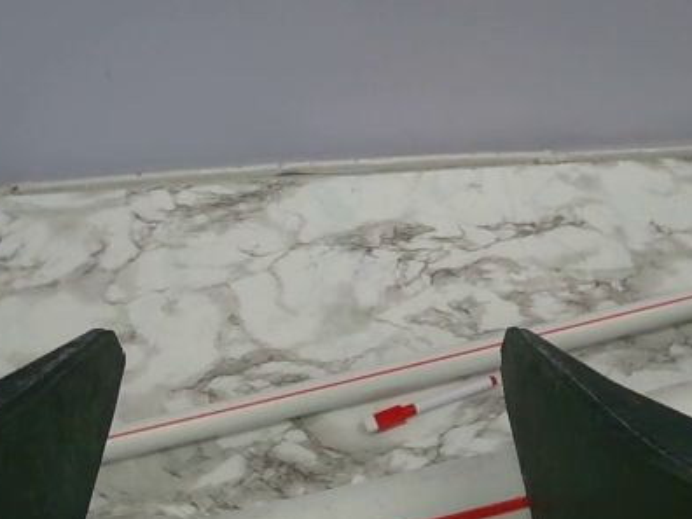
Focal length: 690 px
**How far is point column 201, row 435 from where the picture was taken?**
0.533 m

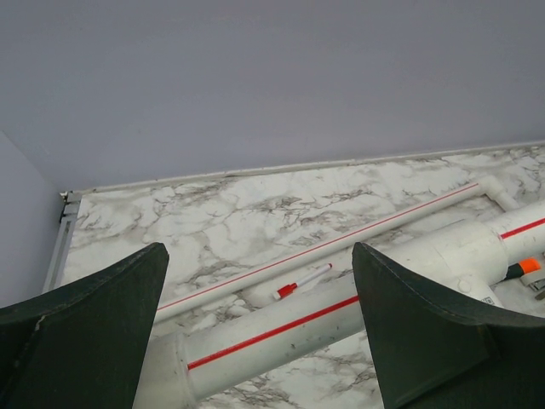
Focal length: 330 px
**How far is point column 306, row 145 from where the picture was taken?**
0.667 m

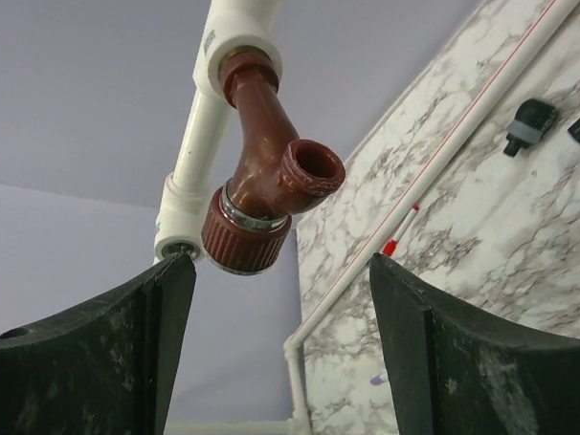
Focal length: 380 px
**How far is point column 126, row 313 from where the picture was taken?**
0.092 m

